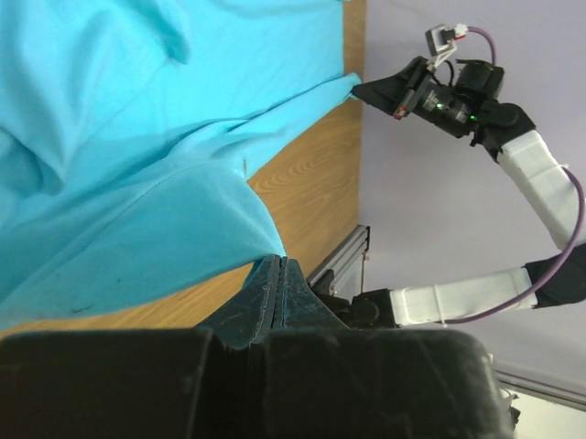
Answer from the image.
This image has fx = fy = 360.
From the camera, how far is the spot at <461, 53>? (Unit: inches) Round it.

26

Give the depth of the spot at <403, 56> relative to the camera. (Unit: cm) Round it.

70

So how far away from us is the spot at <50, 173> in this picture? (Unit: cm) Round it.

20

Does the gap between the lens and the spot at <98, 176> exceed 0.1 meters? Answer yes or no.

yes

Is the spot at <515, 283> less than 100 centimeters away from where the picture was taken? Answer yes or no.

yes

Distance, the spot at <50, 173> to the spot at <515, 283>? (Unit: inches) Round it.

21

